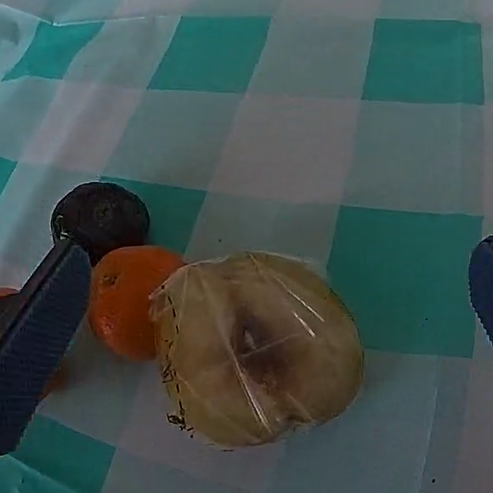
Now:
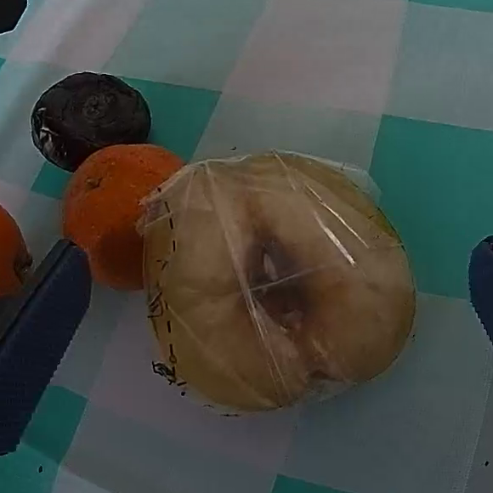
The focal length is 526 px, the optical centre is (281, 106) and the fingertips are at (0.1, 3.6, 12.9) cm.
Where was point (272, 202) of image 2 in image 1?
[249, 291]
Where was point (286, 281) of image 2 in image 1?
[263, 350]
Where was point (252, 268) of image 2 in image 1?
[236, 341]
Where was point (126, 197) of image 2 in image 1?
[137, 291]
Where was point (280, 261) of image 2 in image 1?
[258, 334]
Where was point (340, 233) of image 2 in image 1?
[301, 311]
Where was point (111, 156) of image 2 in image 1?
[122, 257]
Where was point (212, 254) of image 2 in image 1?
[206, 332]
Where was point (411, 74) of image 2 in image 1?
[365, 167]
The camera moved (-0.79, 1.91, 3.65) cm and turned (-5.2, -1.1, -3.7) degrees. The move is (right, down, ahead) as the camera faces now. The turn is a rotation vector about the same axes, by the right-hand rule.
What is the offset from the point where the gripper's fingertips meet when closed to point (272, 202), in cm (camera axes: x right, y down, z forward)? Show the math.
Match in image 1: (249, 291)
Lens distortion: too large to triangulate
Estimated depth ≈ 11.5 cm
Right of the camera = (x - centre x) * depth / focal length = (272 - 281) * 11.5 / 526 = -0.2 cm
Down from the camera = (y - centre y) * depth / focal length = (202 - 106) * 11.5 / 526 = 2.1 cm
Offset = (right, down, depth) - fingertips = (-0.2, 2.1, 11.5) - (0.1, 3.6, 12.9) = (-0.3, -1.5, -1.4) cm
Between the fingers? no
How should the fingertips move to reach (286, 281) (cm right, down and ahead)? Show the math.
Match in image 1: (263, 350)
Lens distortion: too large to triangulate
Estimated depth ≈ 10.9 cm
Right of the camera ≈ 0.1 cm
Down from the camera ≈ 3.8 cm
Offset = (right, down, depth) - fingertips = (0.1, 3.8, 10.9) - (0.1, 3.6, 12.9) = (0.0, 0.2, -2.0) cm
Between the fingers? yes
